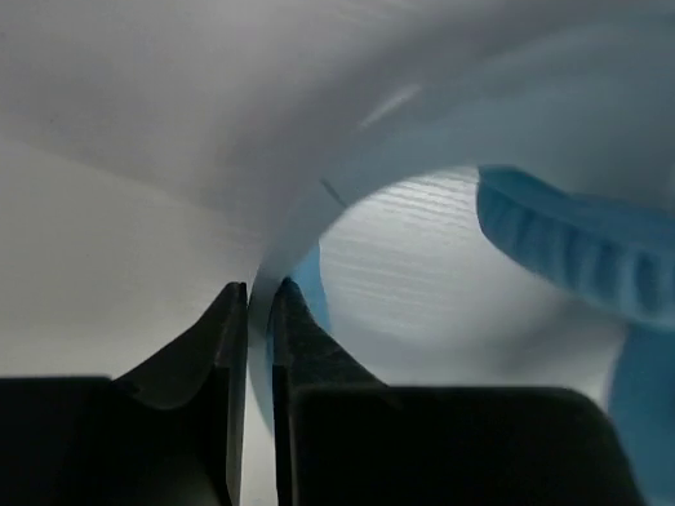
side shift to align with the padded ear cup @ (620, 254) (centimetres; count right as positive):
10.1
